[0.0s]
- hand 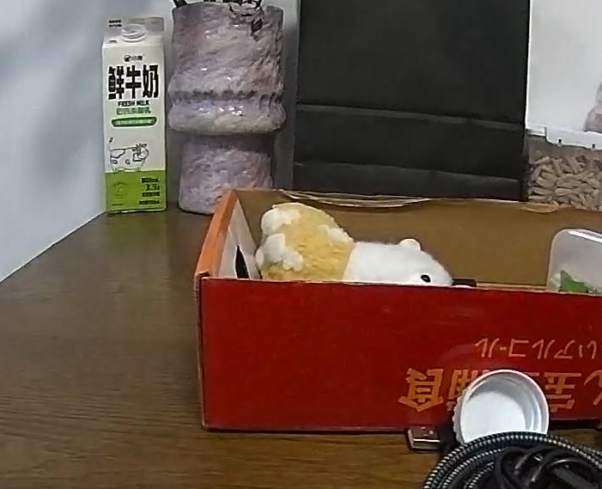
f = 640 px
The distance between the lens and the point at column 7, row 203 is eighty-six centimetres.
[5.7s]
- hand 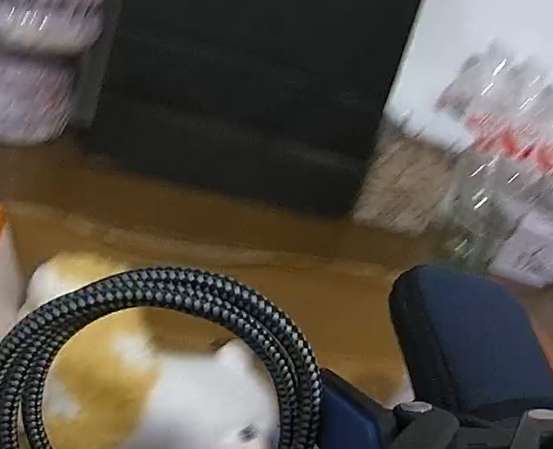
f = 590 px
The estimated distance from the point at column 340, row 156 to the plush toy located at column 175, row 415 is thirty-seven centimetres.
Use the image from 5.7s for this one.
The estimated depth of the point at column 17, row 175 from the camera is forty-five centimetres.
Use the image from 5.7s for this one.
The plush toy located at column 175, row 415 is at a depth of twenty-three centimetres.
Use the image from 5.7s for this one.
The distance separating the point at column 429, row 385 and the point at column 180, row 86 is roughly thirty-eight centimetres.
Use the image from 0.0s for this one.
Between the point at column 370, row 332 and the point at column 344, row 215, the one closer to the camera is the point at column 370, row 332.
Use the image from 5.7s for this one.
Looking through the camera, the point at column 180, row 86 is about fifty centimetres away.
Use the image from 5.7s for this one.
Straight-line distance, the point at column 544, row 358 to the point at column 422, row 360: six centimetres.
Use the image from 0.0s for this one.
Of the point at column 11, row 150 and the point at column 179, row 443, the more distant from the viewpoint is the point at column 11, row 150.
